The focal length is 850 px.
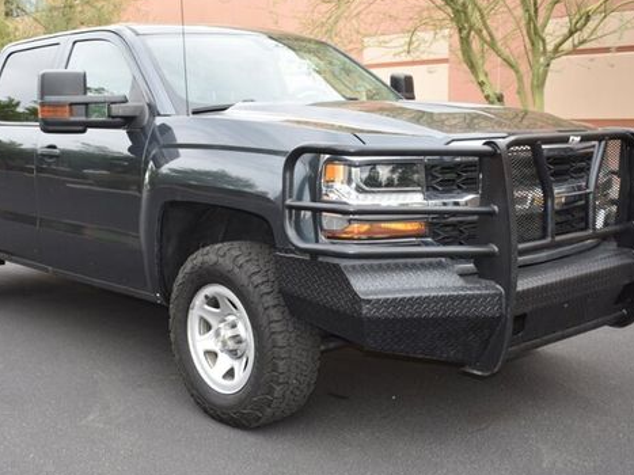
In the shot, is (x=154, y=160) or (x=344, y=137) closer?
(x=344, y=137)

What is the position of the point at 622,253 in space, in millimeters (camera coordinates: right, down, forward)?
(1418, 73, 4040)

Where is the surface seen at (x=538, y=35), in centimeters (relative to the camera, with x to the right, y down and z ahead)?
(335, -305, 1312)

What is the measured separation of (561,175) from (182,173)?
1720 millimetres

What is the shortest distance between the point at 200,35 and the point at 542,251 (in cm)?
237

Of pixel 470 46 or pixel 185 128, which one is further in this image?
pixel 470 46

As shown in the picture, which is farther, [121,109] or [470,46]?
[470,46]

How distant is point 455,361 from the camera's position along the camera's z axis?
346 centimetres

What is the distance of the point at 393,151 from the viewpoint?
3244 mm

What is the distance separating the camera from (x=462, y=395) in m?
4.37

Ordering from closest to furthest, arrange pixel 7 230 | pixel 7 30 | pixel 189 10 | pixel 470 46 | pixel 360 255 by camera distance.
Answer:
pixel 360 255 < pixel 7 230 < pixel 470 46 < pixel 7 30 < pixel 189 10

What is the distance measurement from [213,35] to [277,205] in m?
1.82

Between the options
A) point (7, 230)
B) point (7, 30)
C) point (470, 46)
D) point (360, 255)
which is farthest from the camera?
point (7, 30)

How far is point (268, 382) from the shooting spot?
363 centimetres

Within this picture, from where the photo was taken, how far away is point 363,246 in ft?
10.9

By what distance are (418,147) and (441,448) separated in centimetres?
133

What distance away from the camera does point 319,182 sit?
134 inches

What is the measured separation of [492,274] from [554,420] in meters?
1.08

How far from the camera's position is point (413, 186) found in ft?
11.2

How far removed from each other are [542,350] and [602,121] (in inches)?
412

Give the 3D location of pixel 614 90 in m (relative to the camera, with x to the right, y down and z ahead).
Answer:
(4.93, -2.45, 14.45)

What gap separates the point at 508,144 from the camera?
11.1ft

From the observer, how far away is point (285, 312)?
3609 mm
